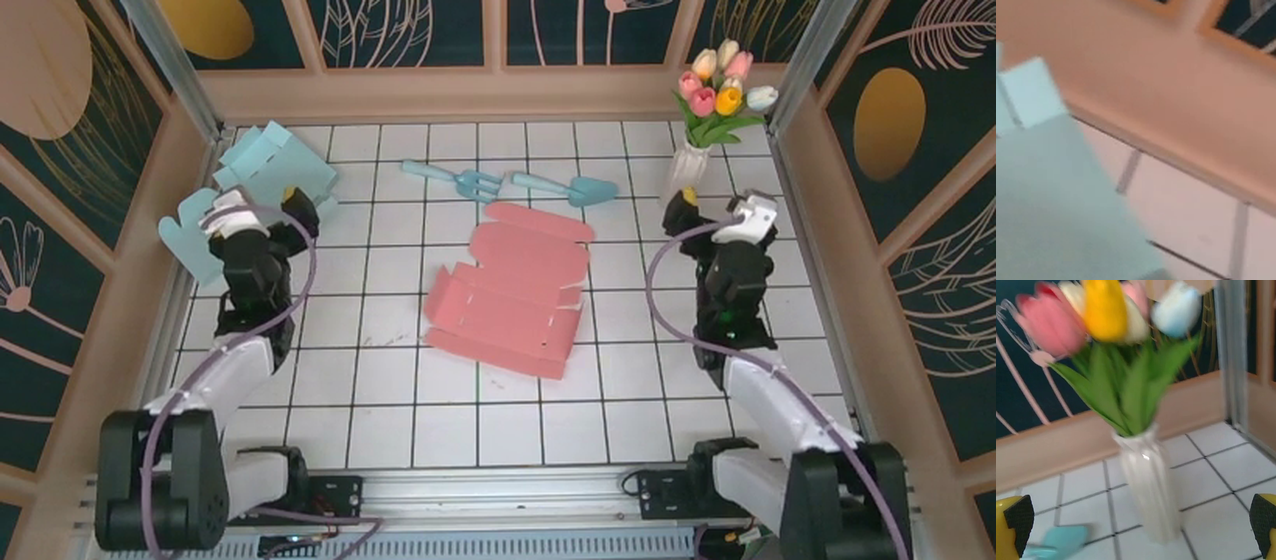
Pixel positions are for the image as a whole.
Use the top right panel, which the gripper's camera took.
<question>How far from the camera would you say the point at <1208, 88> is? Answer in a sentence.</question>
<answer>The scene depth at the point at <1208, 88> is 503mm.</answer>
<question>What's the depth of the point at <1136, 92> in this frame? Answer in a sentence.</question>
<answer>The z-distance from the camera to the point at <1136, 92> is 520mm.</answer>
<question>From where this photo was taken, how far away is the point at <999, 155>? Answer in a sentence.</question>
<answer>Seen from the camera, the point at <999, 155> lies at a depth of 396mm.</answer>
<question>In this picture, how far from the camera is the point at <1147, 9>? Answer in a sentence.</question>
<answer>The point at <1147, 9> has a depth from the camera of 480mm.</answer>
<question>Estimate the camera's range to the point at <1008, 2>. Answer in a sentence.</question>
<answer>The depth of the point at <1008, 2> is 502mm.</answer>
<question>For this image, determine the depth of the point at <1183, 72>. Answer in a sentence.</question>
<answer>From where the picture was taken, the point at <1183, 72> is about 501mm away.</answer>
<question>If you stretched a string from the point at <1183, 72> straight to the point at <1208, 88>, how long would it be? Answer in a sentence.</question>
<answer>The straight-line distance between the point at <1183, 72> and the point at <1208, 88> is 25mm.</answer>
